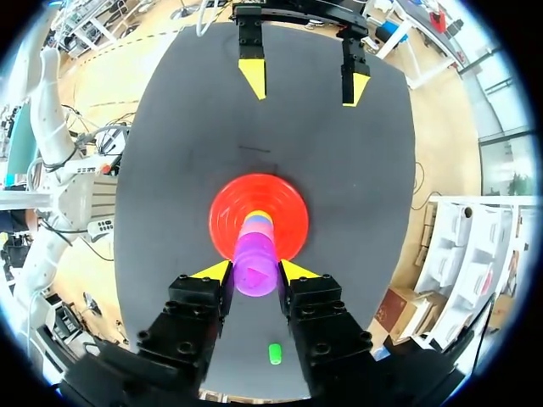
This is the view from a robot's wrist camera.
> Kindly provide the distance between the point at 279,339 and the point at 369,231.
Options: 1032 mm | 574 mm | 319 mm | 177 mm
319 mm
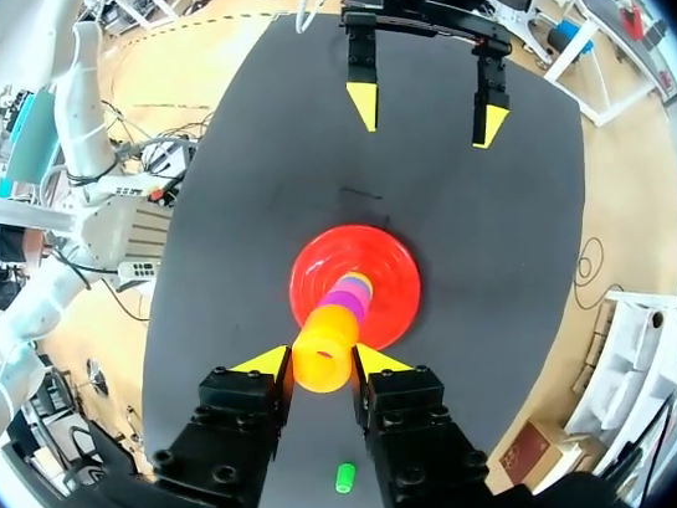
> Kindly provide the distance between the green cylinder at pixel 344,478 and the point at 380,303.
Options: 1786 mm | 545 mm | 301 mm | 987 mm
301 mm
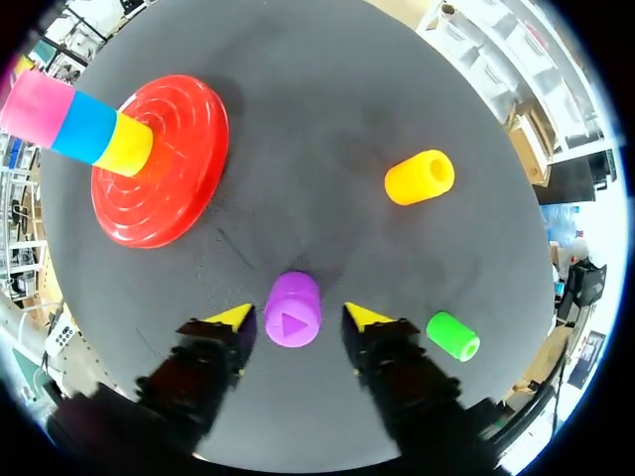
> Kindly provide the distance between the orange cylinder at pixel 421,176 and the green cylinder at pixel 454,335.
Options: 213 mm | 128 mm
128 mm
